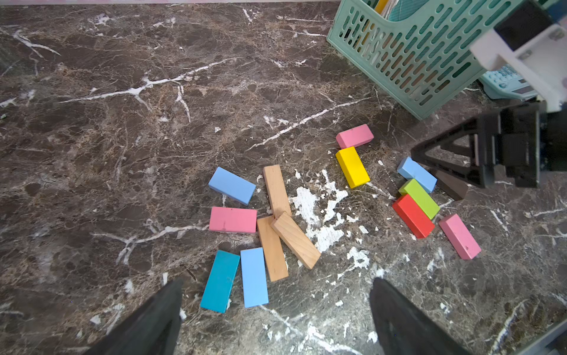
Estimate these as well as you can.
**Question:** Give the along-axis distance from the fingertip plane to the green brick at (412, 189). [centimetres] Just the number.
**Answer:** 21.7

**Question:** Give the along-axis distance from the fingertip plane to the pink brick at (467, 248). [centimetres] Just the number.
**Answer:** 16.5

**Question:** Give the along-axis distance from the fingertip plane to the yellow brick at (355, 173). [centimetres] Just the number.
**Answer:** 22.1

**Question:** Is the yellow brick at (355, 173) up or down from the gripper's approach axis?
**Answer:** down

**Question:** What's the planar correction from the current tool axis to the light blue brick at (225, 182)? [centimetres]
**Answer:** 7.3 left, 4.5 down

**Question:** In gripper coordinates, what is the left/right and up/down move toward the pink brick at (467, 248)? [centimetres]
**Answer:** 29.7 right, 14.4 down

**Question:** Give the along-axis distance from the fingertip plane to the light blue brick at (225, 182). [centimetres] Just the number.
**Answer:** 18.3

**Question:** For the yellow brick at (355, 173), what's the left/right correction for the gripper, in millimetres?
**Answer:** 125 right

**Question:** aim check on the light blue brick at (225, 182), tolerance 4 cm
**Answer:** No.

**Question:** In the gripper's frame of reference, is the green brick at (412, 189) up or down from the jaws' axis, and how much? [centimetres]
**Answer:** 7.5 down

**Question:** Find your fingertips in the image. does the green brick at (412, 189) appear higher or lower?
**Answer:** Higher.

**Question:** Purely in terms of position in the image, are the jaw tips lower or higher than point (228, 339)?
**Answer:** Higher.

